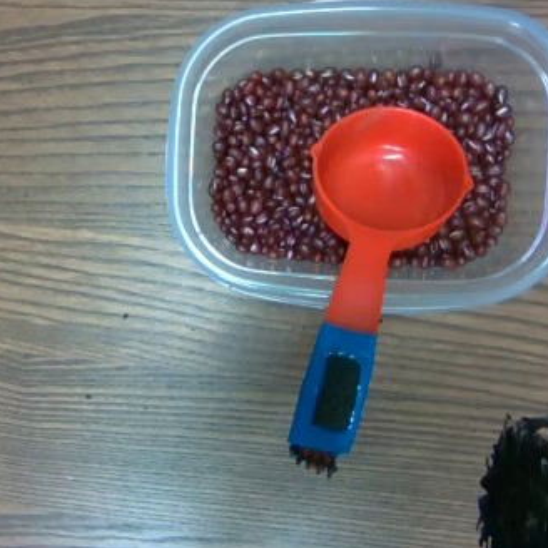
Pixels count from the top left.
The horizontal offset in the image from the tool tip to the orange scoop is three inches to the right.
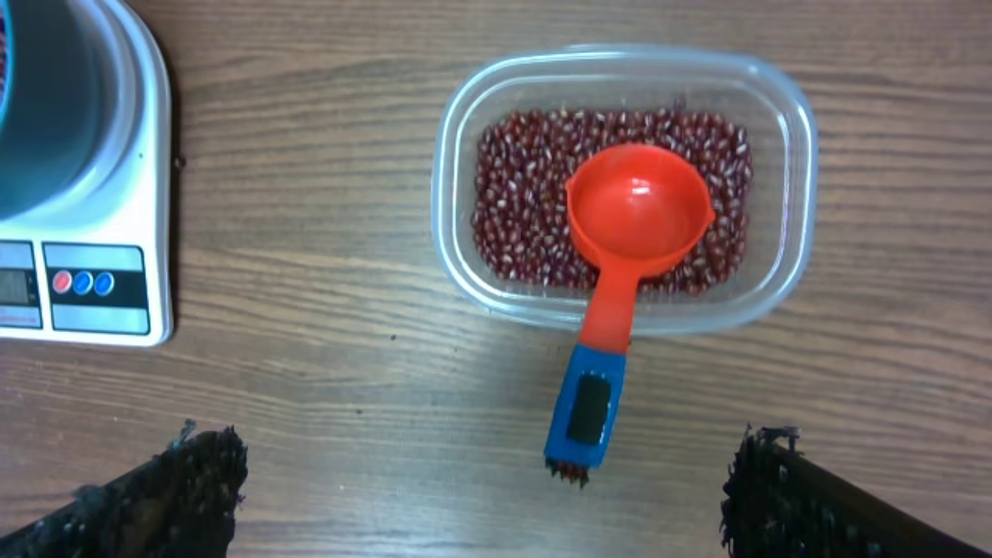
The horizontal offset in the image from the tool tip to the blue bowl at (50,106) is eight inches to the left.
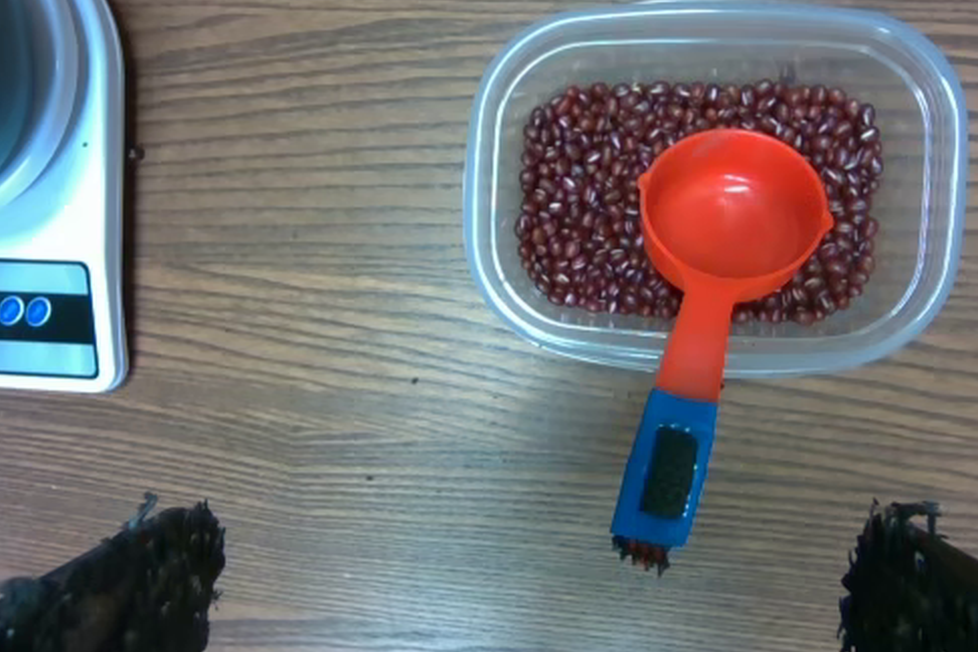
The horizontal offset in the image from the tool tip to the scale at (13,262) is ten inches to the left.
